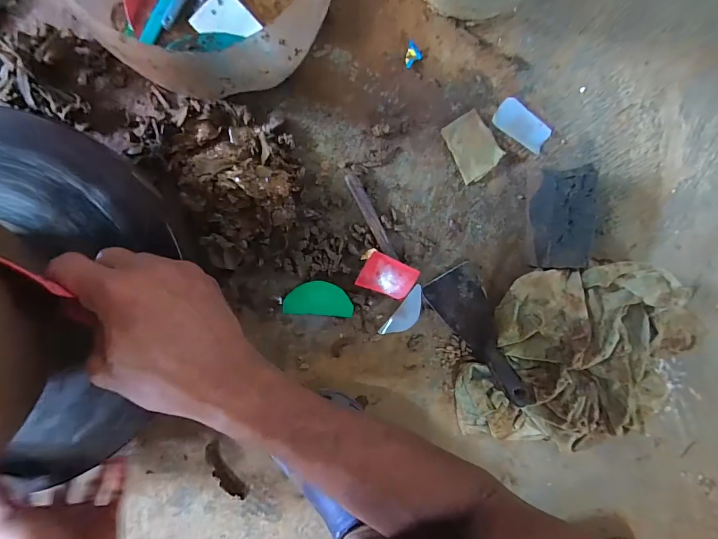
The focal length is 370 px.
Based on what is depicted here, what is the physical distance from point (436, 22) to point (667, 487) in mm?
713

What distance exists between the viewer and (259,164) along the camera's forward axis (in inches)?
16.54

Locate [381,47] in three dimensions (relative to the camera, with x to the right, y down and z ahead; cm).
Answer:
(2.7, -26.8, 44.7)

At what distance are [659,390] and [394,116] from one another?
19.19 inches

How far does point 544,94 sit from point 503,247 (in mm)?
207

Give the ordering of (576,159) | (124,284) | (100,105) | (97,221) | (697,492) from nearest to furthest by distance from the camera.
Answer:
1. (124,284)
2. (97,221)
3. (100,105)
4. (576,159)
5. (697,492)

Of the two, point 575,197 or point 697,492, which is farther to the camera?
point 697,492

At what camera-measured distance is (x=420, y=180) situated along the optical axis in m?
0.467

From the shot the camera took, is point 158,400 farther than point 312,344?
No

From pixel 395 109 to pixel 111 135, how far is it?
32.7cm

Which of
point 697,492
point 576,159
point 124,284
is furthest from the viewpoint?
point 697,492

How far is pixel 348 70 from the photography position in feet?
1.461

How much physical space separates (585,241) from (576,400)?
19.0cm

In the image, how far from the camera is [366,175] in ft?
1.489

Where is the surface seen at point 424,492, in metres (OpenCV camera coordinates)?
(0.049, 0.167, 0.278)

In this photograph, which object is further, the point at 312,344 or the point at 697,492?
the point at 697,492

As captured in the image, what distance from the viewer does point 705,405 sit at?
0.545 meters

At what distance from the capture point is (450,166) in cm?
47.2

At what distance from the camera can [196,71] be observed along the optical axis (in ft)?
1.068

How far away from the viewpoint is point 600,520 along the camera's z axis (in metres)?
0.511

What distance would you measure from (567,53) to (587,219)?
23.2 centimetres

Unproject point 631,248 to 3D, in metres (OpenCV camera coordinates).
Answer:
(0.381, -0.029, 0.519)

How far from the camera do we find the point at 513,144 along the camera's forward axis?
481 mm
